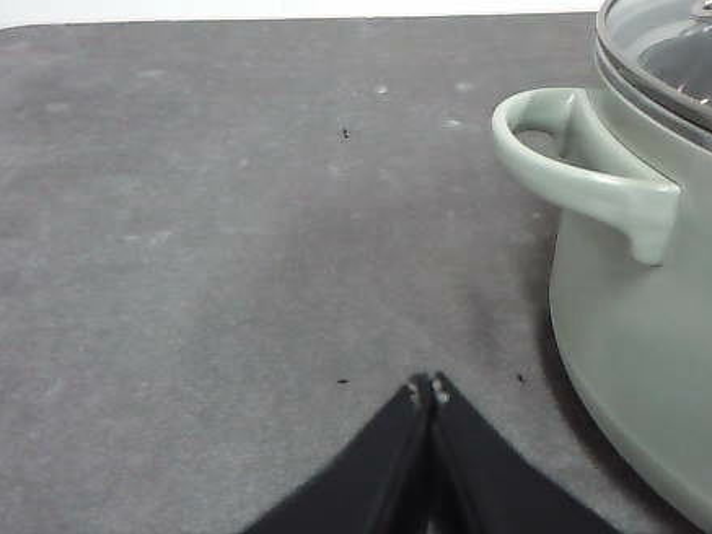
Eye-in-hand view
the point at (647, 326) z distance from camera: 0.21 meters
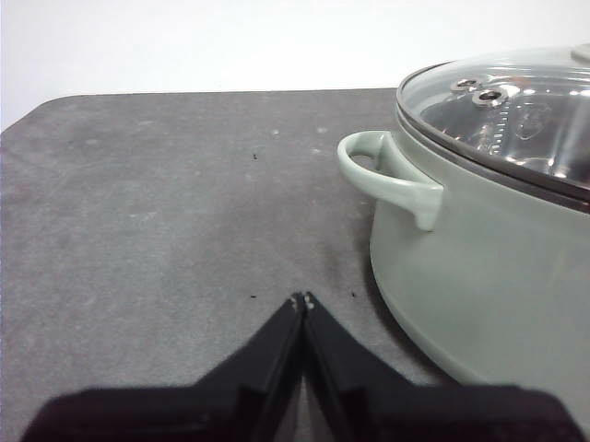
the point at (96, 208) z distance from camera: 0.41 meters
